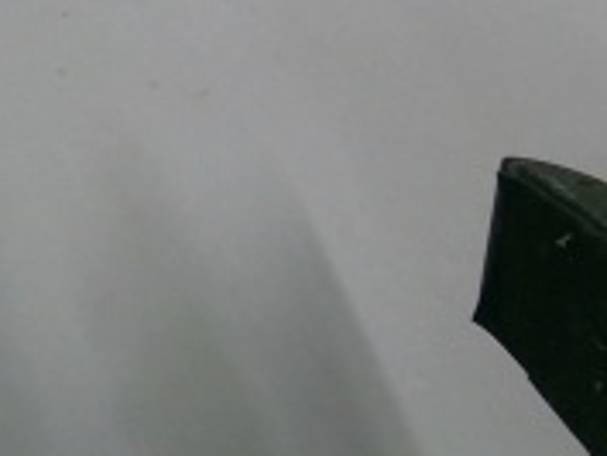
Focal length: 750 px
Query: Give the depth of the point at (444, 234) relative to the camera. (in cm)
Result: Close to 15.1 centimeters.
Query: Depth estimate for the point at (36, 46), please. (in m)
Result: It's about 0.147 meters away.
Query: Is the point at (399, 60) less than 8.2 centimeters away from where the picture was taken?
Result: nope
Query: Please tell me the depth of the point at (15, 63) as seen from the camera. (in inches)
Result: The point at (15, 63) sits about 5.7 inches away.
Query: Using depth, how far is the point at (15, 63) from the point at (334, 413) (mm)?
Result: I get 93 millimeters.
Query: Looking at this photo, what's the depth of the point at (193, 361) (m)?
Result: It's roughly 0.134 meters from the lens.
